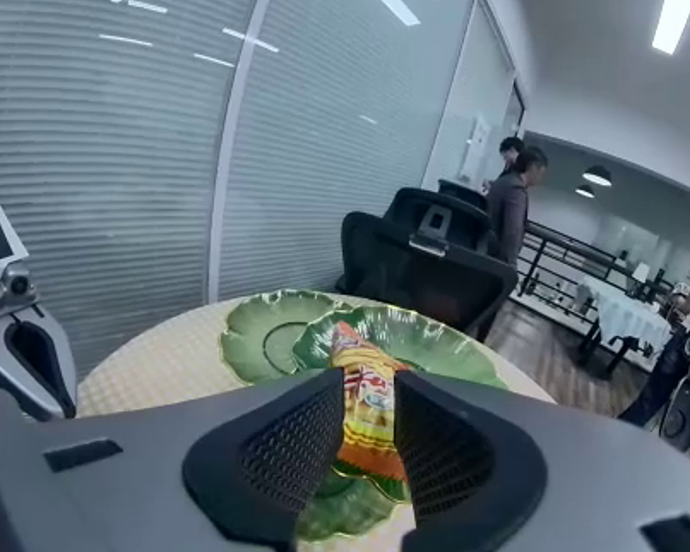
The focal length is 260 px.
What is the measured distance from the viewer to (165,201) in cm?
59.9

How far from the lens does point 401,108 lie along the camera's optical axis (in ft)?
3.28

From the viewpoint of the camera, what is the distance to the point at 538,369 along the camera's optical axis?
1.83 m

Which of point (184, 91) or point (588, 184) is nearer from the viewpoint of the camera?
point (184, 91)

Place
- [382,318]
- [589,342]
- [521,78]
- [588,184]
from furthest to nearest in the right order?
[588,184], [589,342], [521,78], [382,318]

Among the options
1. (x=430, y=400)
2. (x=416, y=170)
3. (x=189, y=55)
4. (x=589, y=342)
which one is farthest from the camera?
(x=589, y=342)

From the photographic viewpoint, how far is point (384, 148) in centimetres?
105.2

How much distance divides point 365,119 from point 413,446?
3.479 feet

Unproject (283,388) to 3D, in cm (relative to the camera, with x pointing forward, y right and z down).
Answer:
(9.1, -2.3, 4.1)

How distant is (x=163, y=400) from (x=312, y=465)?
1.368ft

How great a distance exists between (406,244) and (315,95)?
0.57 meters

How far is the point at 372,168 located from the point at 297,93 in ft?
1.60

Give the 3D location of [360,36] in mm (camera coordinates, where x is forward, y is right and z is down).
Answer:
(679, 40, -832)

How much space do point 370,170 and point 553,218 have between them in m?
4.01

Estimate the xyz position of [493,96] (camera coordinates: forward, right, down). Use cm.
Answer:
(157.8, 119.8, -142.5)

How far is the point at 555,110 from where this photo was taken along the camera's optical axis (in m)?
2.14

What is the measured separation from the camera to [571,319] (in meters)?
2.63

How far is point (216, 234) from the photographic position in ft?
2.43

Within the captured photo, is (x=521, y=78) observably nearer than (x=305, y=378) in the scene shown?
No

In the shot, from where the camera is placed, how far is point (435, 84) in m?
1.06

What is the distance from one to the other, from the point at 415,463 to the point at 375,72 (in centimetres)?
111.9

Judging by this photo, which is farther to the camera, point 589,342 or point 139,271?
point 589,342

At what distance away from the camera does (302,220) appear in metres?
0.95
